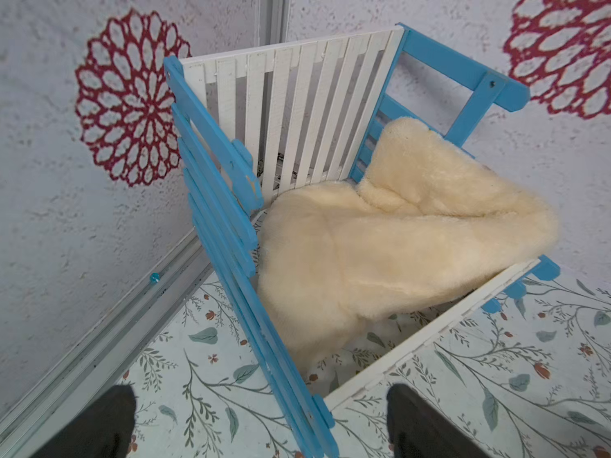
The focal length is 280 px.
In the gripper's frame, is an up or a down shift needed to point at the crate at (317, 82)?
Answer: Up.
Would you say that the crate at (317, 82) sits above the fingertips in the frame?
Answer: Yes.
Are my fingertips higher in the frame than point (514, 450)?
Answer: Yes.
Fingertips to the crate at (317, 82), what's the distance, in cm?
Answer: About 33.3 cm.
